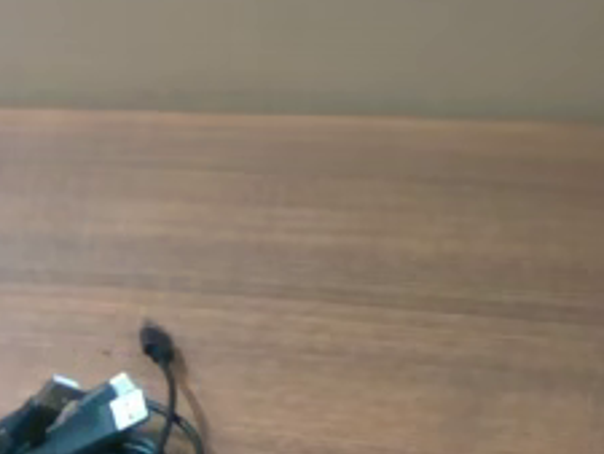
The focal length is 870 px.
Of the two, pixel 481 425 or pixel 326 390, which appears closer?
pixel 481 425

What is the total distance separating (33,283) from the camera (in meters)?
0.491

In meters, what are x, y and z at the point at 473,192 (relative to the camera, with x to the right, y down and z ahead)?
(0.106, -0.022, 0.528)

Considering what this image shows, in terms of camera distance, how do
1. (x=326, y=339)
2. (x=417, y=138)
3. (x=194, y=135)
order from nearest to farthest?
(x=326, y=339)
(x=417, y=138)
(x=194, y=135)

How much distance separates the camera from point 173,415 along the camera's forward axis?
36.7 centimetres

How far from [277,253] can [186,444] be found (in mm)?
142

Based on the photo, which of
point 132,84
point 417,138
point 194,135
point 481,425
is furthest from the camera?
point 132,84

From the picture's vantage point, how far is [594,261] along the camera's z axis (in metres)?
0.449

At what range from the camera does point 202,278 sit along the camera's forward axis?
478 mm

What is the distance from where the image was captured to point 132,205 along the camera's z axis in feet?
1.824

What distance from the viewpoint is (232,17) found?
0.640 metres

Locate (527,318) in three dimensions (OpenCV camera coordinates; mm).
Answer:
(109, 44, 415)

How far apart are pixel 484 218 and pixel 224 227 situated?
0.153 metres

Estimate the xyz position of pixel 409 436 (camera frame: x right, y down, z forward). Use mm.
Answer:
(45, 84, 360)

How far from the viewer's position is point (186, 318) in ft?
1.471

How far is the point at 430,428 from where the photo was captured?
1.192ft

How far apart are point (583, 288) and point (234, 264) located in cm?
18.7

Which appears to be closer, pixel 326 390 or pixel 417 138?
pixel 326 390

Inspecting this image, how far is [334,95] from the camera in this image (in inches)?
25.67

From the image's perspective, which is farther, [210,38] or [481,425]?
[210,38]

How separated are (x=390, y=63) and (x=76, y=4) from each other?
0.243 meters

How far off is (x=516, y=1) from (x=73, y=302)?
0.343 meters

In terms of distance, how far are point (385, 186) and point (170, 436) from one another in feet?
0.746
